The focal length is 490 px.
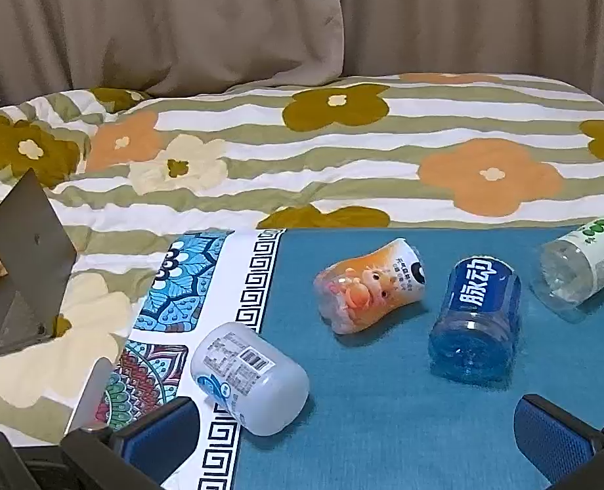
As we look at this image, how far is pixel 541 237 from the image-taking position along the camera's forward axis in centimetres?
49.1

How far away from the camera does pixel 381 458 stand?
32.4 centimetres

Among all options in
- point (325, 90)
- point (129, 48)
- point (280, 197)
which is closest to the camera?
point (280, 197)

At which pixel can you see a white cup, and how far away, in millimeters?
[249,376], 326 millimeters

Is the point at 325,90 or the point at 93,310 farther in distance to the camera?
the point at 325,90

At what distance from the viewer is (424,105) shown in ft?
3.774

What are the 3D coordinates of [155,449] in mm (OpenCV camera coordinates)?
(-38, 51, 113)

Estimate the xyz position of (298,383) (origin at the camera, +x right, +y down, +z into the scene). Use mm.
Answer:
(-4, 98, 340)

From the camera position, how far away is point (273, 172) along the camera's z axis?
40.79 inches

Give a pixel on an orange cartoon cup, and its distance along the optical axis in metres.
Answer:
(370, 285), 0.390 metres

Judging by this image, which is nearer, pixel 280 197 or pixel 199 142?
pixel 280 197

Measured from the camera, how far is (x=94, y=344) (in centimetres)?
69.7

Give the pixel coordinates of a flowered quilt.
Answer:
(341, 149)

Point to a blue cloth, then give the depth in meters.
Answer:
[393,450], 0.327 meters

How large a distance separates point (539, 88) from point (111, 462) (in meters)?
1.446

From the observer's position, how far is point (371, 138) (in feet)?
3.492

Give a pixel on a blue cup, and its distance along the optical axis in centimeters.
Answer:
[475, 319], 33.3 centimeters

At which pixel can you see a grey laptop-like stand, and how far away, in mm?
[19,267], 676 mm

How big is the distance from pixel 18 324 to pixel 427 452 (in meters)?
0.720

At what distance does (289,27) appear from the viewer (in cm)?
134.4

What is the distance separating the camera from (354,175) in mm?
967

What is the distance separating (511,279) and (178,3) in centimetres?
135.0

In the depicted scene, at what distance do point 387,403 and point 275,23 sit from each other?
4.150 ft
